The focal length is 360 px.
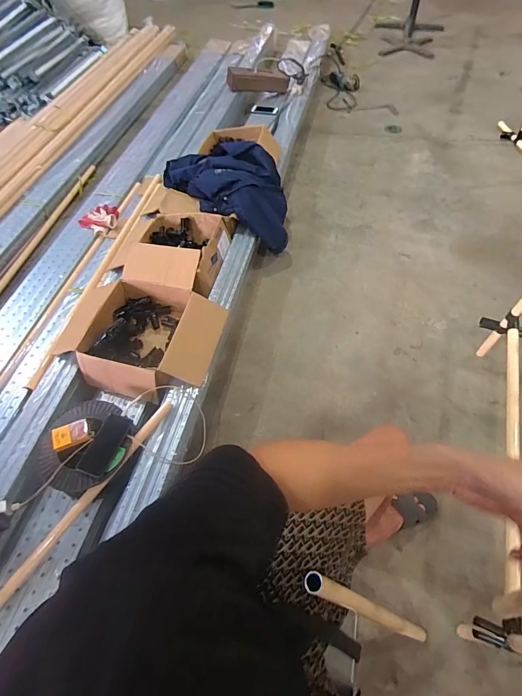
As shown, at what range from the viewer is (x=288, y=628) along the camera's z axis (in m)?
0.485

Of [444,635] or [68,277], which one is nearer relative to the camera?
[444,635]

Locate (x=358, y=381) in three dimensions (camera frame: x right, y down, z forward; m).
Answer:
(0.337, 0.114, 1.246)

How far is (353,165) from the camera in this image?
194.4cm

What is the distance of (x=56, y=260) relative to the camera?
146.2 centimetres

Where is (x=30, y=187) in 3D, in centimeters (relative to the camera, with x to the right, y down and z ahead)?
(-116.3, -80.9, 182.4)

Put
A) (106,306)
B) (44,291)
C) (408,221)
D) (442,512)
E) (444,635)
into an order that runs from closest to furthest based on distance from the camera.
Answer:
(444,635) → (442,512) → (106,306) → (44,291) → (408,221)

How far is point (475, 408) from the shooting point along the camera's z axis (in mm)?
1168

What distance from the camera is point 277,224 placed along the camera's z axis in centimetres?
146.5

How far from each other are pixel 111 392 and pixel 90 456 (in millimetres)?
273

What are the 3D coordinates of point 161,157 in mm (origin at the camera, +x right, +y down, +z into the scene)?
(-524, -1004, 1906)

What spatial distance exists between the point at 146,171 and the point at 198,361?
1260 mm

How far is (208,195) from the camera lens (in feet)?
4.727

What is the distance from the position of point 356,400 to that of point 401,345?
28.8cm

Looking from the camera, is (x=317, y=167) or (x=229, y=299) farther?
(x=317, y=167)

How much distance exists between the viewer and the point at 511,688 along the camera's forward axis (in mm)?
808

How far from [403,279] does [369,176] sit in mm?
741

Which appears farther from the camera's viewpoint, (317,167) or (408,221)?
(317,167)

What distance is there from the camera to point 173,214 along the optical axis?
1451mm

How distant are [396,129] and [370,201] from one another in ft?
2.235

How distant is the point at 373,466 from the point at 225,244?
1.167 meters

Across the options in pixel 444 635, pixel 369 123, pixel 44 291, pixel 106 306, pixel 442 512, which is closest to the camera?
pixel 444 635

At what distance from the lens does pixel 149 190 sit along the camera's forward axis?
1736mm
